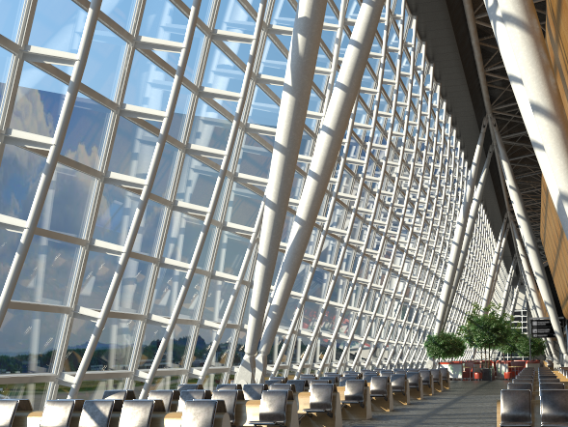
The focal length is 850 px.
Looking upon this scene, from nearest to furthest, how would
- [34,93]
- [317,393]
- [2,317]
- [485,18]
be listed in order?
[2,317] → [34,93] → [317,393] → [485,18]

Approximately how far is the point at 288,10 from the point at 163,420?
1297cm

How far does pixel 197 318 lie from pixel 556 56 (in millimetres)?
9073

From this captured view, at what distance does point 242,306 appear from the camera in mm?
21407

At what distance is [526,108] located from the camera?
18903 mm

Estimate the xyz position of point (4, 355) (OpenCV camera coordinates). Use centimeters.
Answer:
(-408, 206, 1223)

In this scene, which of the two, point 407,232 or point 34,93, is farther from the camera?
point 407,232

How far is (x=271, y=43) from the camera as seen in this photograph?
2003 centimetres

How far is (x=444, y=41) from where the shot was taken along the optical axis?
3542cm

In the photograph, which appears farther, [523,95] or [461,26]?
[461,26]

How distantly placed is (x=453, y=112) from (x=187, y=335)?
30.1 metres

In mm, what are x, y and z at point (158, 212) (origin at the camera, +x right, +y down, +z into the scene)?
(-2364, -16, 16125)

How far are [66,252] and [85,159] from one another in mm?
1476

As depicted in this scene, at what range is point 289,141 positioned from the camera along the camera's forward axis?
1715cm

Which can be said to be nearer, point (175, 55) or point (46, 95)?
point (46, 95)

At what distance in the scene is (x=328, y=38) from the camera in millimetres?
23960

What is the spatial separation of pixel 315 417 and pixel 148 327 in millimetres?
3772

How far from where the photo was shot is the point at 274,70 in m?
20.5

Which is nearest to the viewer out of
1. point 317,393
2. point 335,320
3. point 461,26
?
point 317,393

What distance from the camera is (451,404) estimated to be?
23653mm

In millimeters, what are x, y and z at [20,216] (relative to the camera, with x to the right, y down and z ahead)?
(-3726, 55, 12087)

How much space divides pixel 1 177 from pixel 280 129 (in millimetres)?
6866

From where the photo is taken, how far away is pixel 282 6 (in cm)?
2023
